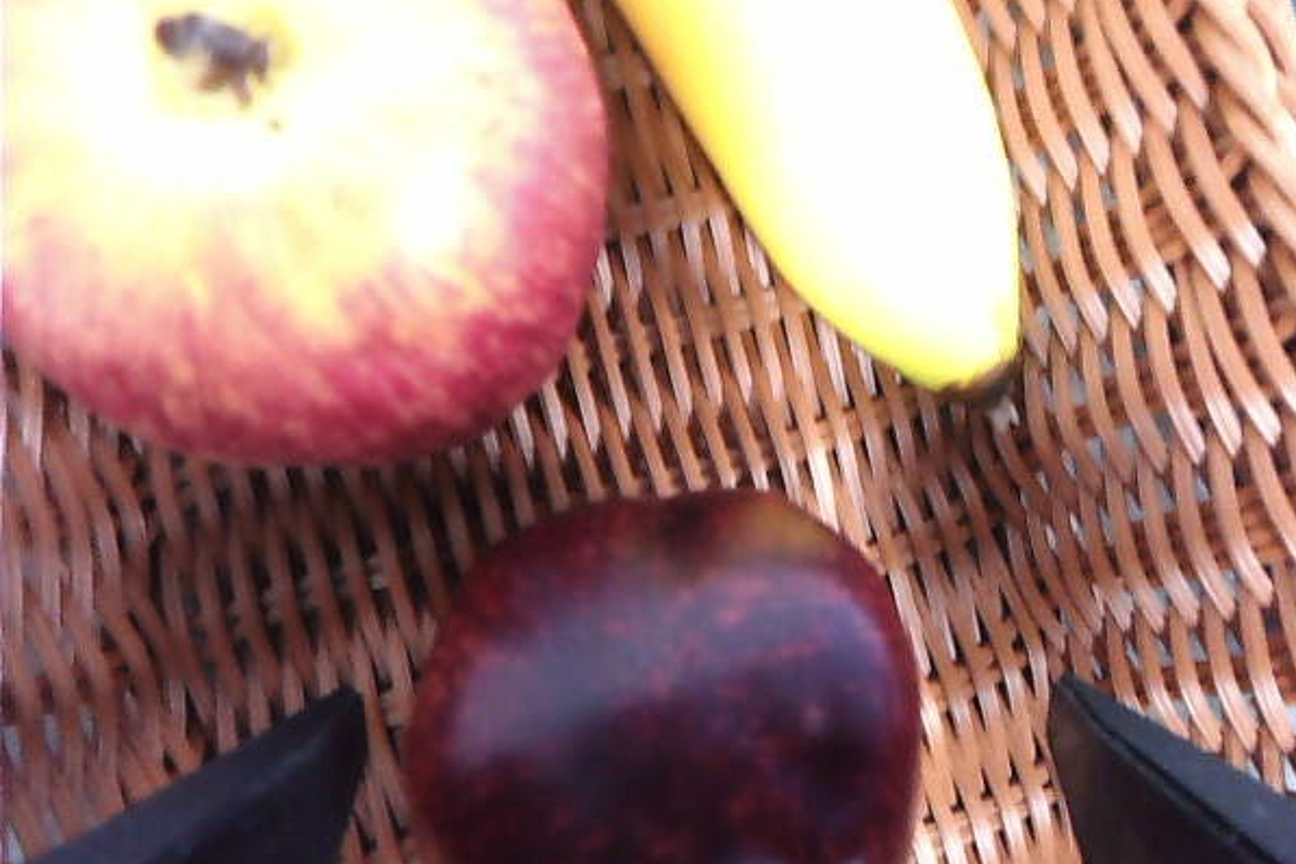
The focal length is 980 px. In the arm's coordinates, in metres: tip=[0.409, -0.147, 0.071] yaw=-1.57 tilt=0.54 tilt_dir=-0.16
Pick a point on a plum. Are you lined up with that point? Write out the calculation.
Plum: pixel (667, 737)
Going straight down, the gripper lands at: (718, 709)
Gap right in the image ≈ -0.008 m
Gap up in the image ≈ -0.002 m
Image right, in the arm's axes = (cos(yaw), sin(yaw)) = (cos(-1.57), sin(-1.57)) = (0.001, -1.000)
Image up, in the arm's axes = (-sin(yaw), cos(yaw)) = (1.000, 0.001)
Move = gap right × image right + gap up × image up = -0.008 × (0.001, -1.000) + (-0.002) × (1.000, 0.001) = (-0.002, 0.008) m
New position = tip + move = (0.409, -0.147) + (-0.002, 0.008) = (0.407, -0.139) m
Length of the move = √((-0.002)² + 0.008²) = 0.008 m
Lined up (within 0.02 m)? 0.008 < 0.02, so yes
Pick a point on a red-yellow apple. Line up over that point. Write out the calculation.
Red-yellow apple: pixel (283, 189)
Going straight down, the gripper lands at: (718, 709)
Gap right in the image ≈ -0.044 m
Gap up in the image ≈ 0.049 m
Image right, in the arm's axes = (cos(yaw), sin(yaw)) = (cos(-1.57), sin(-1.57)) = (0.001, -1.000)
Image up, in the arm's axes = (-sin(yaw), cos(yaw)) = (1.000, 0.001)
Move = gap right × image right + gap up × image up = -0.044 × (0.001, -1.000) + 0.049 × (1.000, 0.001) = (0.049, 0.044) m
New position = tip + move = (0.409, -0.147) + (0.049, 0.044) = (0.458, -0.103) m
Length of the move = √(0.049² + 0.044²) = 0.066 m
Lined up before the move (within 0.02 m)? 0.066 ≥ 0.02, so no
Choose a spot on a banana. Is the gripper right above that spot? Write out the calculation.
Banana: pixel (836, 146)
Going straight down, the gripper lands at: (718, 709)
Gap right in the image ≈ 0.015 m
Gap up in the image ≈ 0.073 m
Image right, in the arm's axes = (cos(yaw), sin(yaw)) = (cos(-1.57), sin(-1.57)) = (0.001, -1.000)
Image up, in the arm's axes = (-sin(yaw), cos(yaw)) = (1.000, 0.001)
Move = gap right × image right + gap up × image up = 0.015 × (0.001, -1.000) + 0.073 × (1.000, 0.001) = (0.073, -0.015) m
New position = tip + move = (0.409, -0.147) + (0.073, -0.015) = (0.482, -0.162) m
Length of the move = √(0.073² + (-0.015)²) = 0.075 m
Lined up (within 0.02 m)? 0.075 ≥ 0.02, so no
